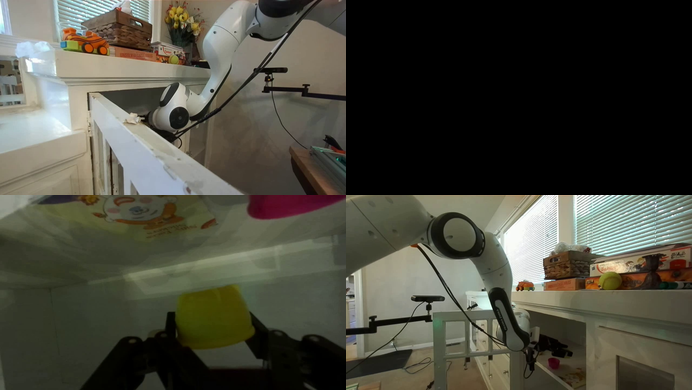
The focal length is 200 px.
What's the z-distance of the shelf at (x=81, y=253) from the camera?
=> 30 cm, roughly.
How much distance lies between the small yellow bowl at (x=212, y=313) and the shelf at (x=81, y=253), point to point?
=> Best guess: 24 cm.
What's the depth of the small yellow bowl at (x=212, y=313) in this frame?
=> Looks like 13 cm.
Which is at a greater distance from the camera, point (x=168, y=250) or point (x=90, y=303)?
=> It would be point (x=90, y=303).
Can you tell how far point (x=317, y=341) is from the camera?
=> 11 cm from the camera.
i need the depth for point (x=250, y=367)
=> That's 49 cm.
